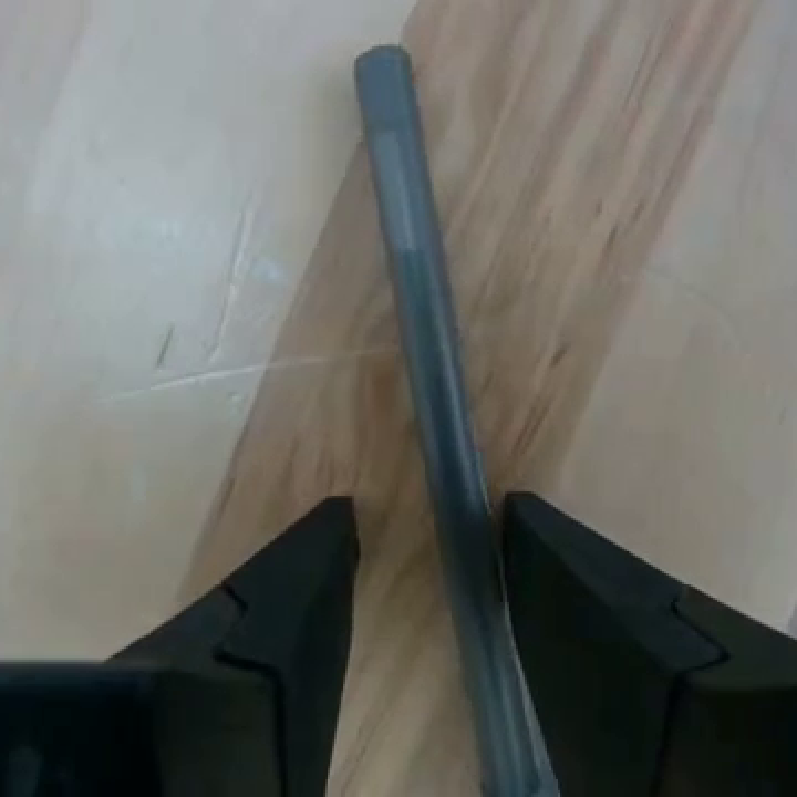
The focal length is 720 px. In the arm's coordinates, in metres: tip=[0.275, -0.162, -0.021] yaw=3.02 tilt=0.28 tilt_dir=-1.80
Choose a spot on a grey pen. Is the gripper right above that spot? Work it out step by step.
Grey pen: at (452, 463)
Going straight down, the gripper lands at: (434, 530)
Gap right in the picture ≈ 0.001 m
Gap up in the picture ≈ 0.012 m
Picture right, in the arm's axes = (cos(yaw), sin(yaw)) = (cos(3.02), sin(3.02)) = (-0.993, 0.121)
Picture up, in the arm's axes = (-sin(yaw), cos(yaw)) = (-0.121, -0.993)
Move = gap right × picture right + gap up × picture up = 0.001 × (-0.993, 0.121) + 0.012 × (-0.121, -0.993) = (-0.002, -0.012) m
New position = tip + move = (0.275, -0.162) + (-0.002, -0.012) = (0.273, -0.174) m
Distance to move = √((-0.002)² + (-0.012)²) = 0.012 m
Lined up (within 0.02 m)? 0.012 < 0.02, so yes
